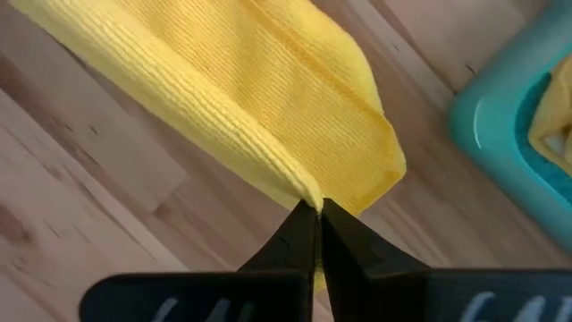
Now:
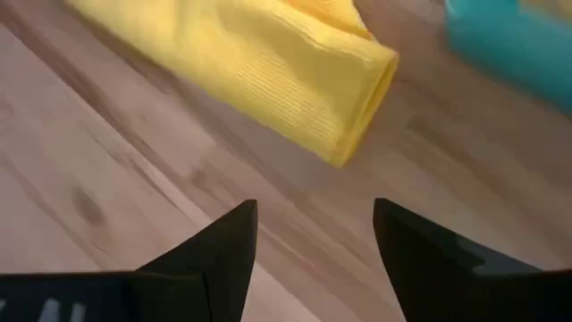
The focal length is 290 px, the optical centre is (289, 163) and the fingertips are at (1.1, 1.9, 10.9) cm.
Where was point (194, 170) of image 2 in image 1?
[158, 202]
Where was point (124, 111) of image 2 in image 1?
[65, 117]
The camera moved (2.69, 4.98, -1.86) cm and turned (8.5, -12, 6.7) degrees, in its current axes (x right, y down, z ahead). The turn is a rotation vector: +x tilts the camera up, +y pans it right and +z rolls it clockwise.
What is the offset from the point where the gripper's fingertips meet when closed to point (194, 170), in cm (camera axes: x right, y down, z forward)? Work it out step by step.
Match in image 1: (158, 202)
Lens distortion: small
With the camera's turn undone = (158, 202) rotated by (-8.5, 12, -6.7) degrees = (230, 254)
Disparity in y = 254 - 170 = 84 px
Pixels from centre = 254 - 163 = 91 px
Depth = (focal length * move down - pixels from centre * move ahead) / disparity = (290 * 4.98 - 91 * (-1.86)) / 84 = (1444.2 - (-169.26)) / 84 = 1613.46 / 84 = 19.2 cm
Right of the camera = (x - centre x) * depth / focal length = (194 - 289) * 19.2 / 290 = -6.3 cm
Down from the camera = (y - centre y) * depth / focal length = (170 - 163) * 19.2 / 290 = 0.5 cm
Offset = (right, down, depth) - fingertips = (-6.3, 0.5, 19.2) - (1.1, 1.9, 10.9) = (-7.4, -1.4, 8.3) cm
Would closing now pinch that exact spot? no
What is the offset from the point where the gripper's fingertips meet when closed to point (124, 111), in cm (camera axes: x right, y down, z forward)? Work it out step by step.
Match in image 1: (65, 117)
Lens distortion: small
With the camera's turn undone = (65, 117) rotated by (-8.5, 12, -6.7) degrees = (150, 183)
Disparity in y = 183 - 111 = 72 px
Pixels from centre = 183 - 163 = 20 px
Depth = (focal length * move down - pixels from centre * move ahead) / disparity = (290 * 4.98 - 20 * (-1.86)) / 72 = (1444.2 - (-37.2)) / 72 = 1481.4 / 72 = 20.6 cm
Right of the camera = (x - centre x) * depth / focal length = (124 - 289) * 20.6 / 290 = -11.7 cm
Down from the camera = (y - centre y) * depth / focal length = (111 - 163) * 20.6 / 290 = -3.7 cm
Offset = (right, down, depth) - fingertips = (-11.7, -3.7, 20.6) - (1.1, 1.9, 10.9) = (-12.8, -5.6, 9.7) cm
Would closing now pinch that exact spot? no
